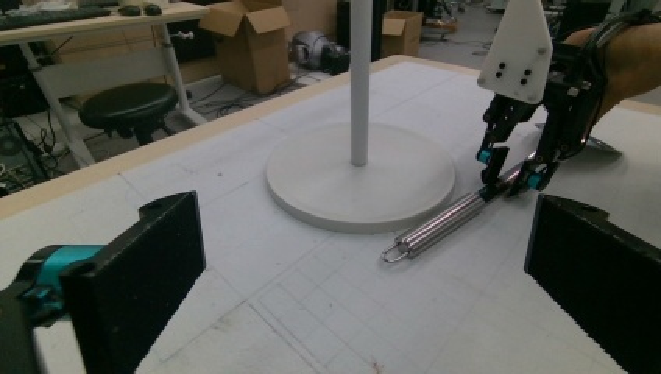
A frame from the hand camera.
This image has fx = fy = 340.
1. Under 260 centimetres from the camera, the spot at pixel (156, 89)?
yes
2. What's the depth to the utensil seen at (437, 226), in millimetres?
298 millimetres
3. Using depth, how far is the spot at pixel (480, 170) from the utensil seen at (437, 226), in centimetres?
12.8 centimetres
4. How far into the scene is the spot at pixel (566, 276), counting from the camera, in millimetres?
78 millimetres
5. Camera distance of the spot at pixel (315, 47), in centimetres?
246.2 centimetres
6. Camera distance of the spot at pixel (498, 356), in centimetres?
21.3 centimetres
